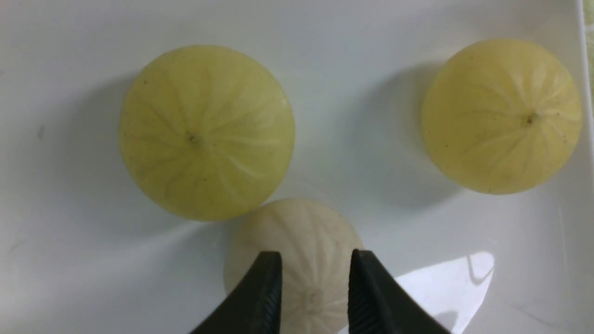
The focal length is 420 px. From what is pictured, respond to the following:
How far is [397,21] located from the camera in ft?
0.540

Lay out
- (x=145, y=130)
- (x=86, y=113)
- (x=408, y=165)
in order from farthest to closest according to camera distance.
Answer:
(x=408, y=165)
(x=86, y=113)
(x=145, y=130)

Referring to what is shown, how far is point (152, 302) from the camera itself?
16.7 cm

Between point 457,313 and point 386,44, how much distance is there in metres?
0.125

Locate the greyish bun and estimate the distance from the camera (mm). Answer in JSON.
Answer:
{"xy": [297, 224], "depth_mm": 142}

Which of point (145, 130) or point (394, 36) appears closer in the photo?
point (145, 130)

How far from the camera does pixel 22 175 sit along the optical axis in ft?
0.492

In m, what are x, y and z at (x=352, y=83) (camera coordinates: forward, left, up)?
(0.166, -0.021, 0.035)

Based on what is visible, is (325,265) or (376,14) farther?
(376,14)

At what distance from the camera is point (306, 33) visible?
15.9 cm

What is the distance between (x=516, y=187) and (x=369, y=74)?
0.069 metres

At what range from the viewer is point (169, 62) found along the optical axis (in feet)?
0.414

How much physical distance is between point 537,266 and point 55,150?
209mm

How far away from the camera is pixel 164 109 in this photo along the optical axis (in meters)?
0.121

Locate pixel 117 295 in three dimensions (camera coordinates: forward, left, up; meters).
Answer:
(0.164, 0.071, -0.048)

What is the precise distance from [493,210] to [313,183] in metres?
0.084

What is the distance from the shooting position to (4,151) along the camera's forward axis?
147 millimetres

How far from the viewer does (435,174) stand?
0.180 meters
